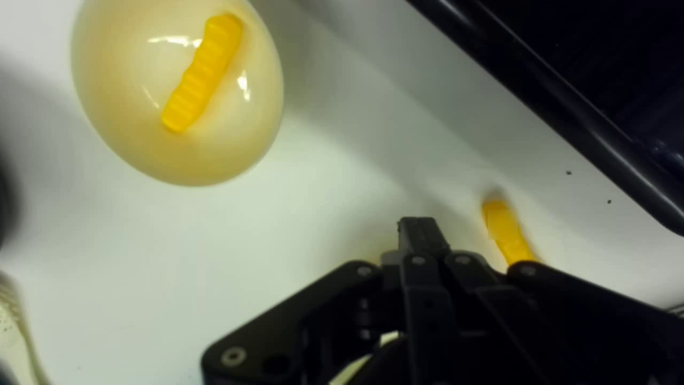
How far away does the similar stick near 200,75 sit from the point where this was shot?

0.162 metres or so.

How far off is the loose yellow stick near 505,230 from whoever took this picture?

It's roughly 0.180 metres from the lens.

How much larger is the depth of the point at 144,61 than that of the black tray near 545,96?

The point at 144,61 is 0.029 metres farther back.

